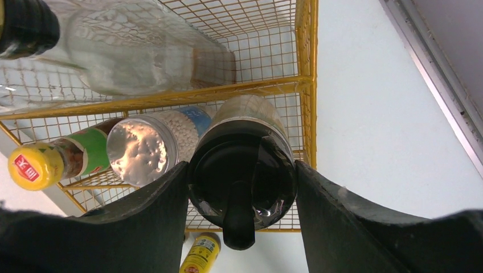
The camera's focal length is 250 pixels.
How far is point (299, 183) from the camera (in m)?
0.13
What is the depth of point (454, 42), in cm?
30.0
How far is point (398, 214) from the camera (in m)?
0.07
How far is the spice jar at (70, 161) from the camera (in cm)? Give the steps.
Physical span ≈ 3.2 cm
Edges: (63, 137), (75, 176)
Apparent span = √((75 − 63)² + (176 − 137)²) = 41 px
Depth = focal length × physical span ÷ apparent span = 250 × 3.2 ÷ 41 = 19.5 cm
